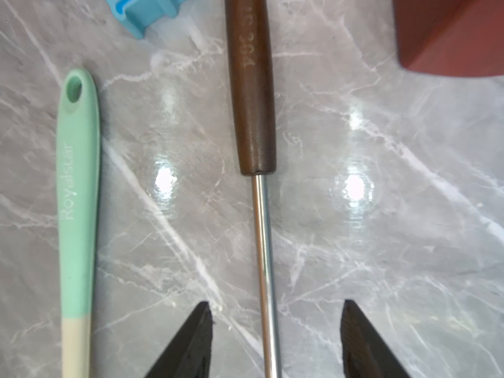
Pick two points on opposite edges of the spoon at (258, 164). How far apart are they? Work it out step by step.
Real size ≈ 1.8 cm
Opposite edges: (239, 166), (276, 163)
Size in pixels = √((276 - 239)² + (166 - 163)²) = 37 px
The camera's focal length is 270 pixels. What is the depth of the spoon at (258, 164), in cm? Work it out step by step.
Distance from the camera = focal length · real size / size in pixels = 270 · 1.8 / 37 = 13.1 cm
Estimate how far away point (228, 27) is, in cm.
13.3
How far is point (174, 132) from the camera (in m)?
0.143
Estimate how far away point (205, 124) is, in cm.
14.3
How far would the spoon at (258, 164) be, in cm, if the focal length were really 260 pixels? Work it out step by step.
Distance from the camera = focal length · real size / size in pixels = 260 · 1.8 / 37 = 12.6 cm
